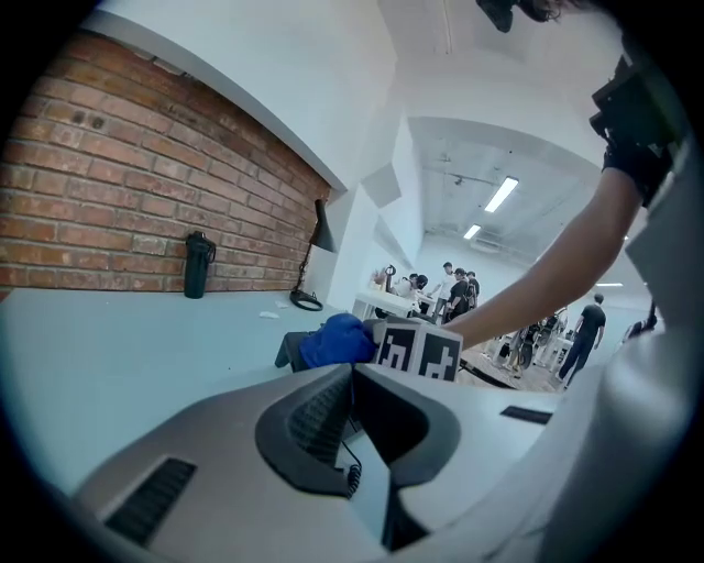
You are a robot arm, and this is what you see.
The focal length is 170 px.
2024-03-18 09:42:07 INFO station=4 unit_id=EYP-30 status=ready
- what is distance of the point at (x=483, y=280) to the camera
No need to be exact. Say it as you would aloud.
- Fourteen feet
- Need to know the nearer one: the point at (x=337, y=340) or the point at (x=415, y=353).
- The point at (x=415, y=353)
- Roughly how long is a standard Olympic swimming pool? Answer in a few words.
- 50 metres long
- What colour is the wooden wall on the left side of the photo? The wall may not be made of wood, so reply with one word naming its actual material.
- Brick
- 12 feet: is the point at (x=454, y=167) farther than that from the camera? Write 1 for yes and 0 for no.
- 0
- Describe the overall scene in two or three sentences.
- A gripper with dark jaws is held over a pale tabletop next to a brick wall, with a dark bottle standing near the wall. A bare arm reaches in from the right, near a blue object and a block with black-and-white markers. In the background, several people stand around in a bright white room with ceiling lights.
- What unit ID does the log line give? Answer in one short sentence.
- The unit ID in the log line is EYP-30.
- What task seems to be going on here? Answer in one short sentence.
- Someone seems to be using a gripper to handle items on a table.
